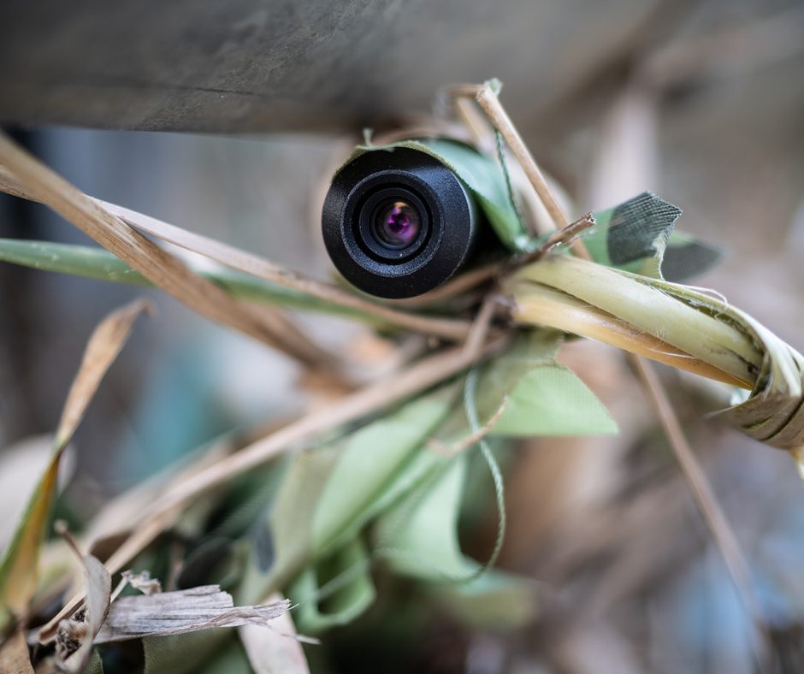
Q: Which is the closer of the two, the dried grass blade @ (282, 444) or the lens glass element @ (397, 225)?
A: the lens glass element
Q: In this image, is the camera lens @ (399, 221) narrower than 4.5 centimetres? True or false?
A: true
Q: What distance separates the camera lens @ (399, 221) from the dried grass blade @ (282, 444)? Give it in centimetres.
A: roughly 6.9 centimetres
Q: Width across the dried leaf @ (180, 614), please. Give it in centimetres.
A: roughly 0.8 centimetres
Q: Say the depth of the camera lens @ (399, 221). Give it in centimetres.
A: roughly 18.5 centimetres
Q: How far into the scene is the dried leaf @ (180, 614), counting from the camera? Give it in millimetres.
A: roughly 193 millimetres
